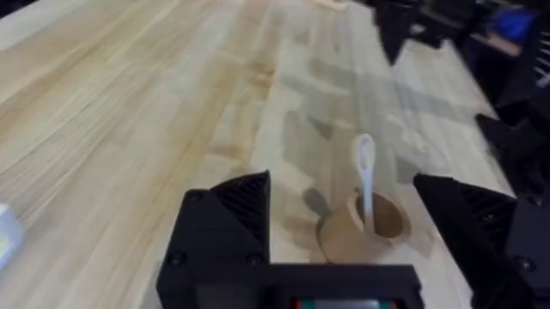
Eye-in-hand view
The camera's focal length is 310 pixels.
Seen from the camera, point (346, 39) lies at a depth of 25.2 in.
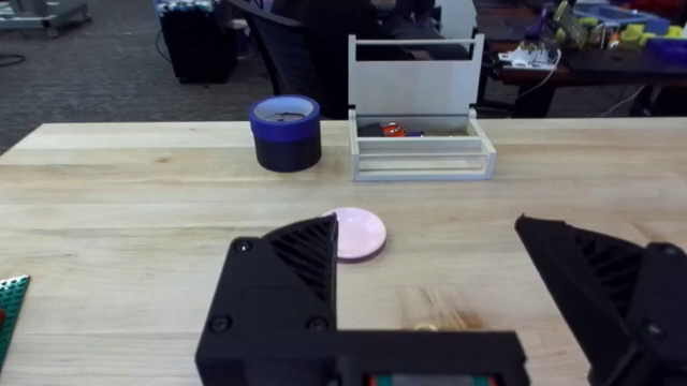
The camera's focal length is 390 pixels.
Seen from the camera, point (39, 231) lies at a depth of 17.4 in.
